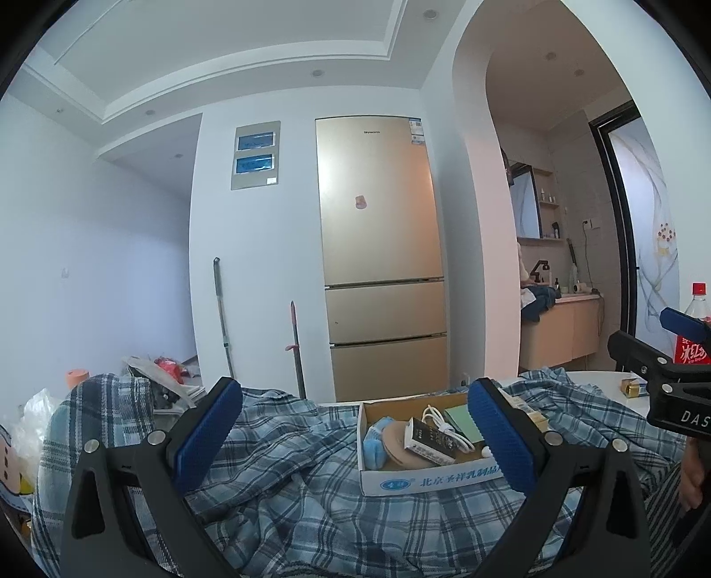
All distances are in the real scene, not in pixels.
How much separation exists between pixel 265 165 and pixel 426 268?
4.092 ft

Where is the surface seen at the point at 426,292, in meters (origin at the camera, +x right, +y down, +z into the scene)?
(0.312, -0.031, 1.169)

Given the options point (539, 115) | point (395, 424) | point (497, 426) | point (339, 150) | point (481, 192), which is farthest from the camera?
point (539, 115)

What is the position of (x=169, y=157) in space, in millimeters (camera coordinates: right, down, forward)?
(-1952, -1496, 2090)

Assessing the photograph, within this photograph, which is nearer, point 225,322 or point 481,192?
point 481,192

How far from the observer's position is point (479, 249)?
128.9 cm

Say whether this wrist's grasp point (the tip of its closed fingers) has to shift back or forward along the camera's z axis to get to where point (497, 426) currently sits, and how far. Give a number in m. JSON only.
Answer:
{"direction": "back", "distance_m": 0.050}

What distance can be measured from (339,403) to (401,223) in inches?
33.88

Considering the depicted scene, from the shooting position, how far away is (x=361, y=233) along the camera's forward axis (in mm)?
1139

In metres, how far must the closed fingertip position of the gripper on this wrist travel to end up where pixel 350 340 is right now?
1.036

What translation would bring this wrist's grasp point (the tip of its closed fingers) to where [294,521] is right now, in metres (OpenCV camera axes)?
(-0.061, 0.189, 0.072)

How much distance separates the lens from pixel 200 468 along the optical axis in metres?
0.066

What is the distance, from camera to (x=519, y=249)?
1.362 meters

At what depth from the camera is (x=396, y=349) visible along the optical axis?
1163 millimetres

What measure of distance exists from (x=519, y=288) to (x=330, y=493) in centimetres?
140.4

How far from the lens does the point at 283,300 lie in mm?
1634

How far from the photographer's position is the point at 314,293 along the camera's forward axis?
1646 mm

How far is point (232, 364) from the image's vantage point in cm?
162.7

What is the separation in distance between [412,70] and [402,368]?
1972mm

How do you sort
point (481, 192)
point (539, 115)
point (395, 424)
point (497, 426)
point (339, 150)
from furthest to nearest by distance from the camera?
point (539, 115) > point (481, 192) > point (339, 150) > point (395, 424) > point (497, 426)

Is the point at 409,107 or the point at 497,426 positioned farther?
the point at 409,107

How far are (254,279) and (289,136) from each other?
3.281 ft

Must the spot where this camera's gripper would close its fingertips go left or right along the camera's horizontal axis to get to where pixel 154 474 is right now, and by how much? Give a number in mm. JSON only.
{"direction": "left", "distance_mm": 54}

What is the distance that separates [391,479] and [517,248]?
1.455 meters

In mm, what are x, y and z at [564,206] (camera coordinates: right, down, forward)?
(1774, -793, 1719)

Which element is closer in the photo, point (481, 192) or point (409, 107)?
point (481, 192)

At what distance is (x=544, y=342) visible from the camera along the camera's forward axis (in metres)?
1.296
